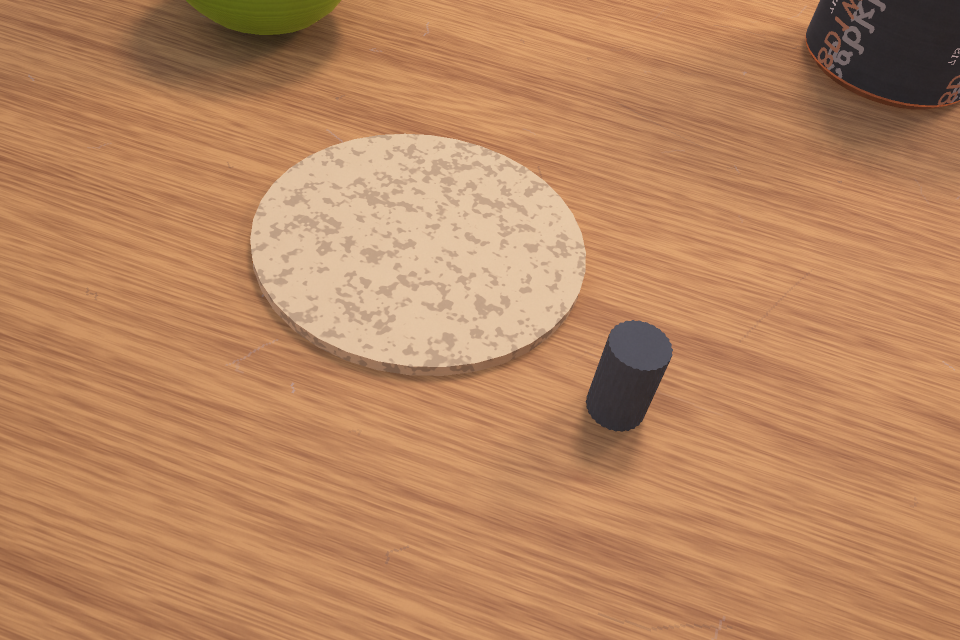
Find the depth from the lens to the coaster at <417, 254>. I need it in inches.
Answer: 10.4 inches
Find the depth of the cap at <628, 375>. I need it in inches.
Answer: 8.6 inches
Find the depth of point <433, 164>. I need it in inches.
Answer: 11.6 inches
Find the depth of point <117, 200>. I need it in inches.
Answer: 10.6 inches
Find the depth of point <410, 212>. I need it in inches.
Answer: 10.9 inches
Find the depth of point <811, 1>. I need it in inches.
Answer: 16.5 inches
